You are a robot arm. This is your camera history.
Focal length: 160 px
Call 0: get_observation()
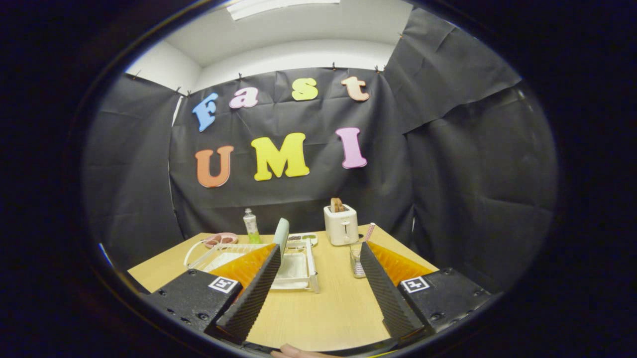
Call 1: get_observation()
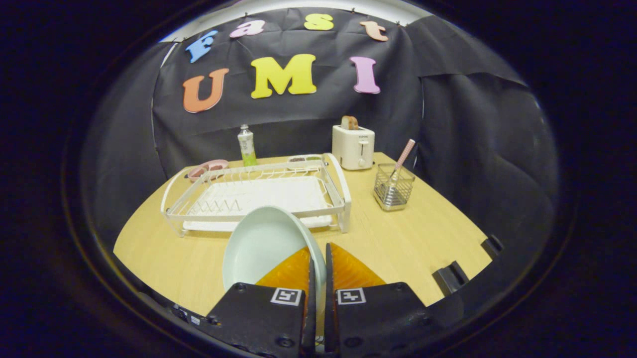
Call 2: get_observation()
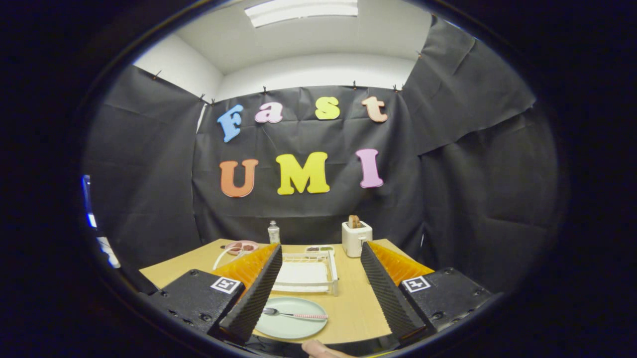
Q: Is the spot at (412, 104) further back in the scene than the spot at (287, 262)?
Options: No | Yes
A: Yes
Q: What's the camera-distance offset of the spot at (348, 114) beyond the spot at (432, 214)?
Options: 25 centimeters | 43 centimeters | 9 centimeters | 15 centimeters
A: 25 centimeters
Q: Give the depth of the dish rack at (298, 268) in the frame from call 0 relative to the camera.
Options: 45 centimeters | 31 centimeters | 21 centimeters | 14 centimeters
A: 45 centimeters
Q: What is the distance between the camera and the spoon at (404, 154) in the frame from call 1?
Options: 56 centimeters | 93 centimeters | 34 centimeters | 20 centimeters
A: 34 centimeters
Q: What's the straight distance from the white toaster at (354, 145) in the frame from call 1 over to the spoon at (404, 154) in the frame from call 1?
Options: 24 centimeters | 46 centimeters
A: 24 centimeters
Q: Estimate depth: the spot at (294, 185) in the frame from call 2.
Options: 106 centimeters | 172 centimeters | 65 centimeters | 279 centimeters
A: 106 centimeters
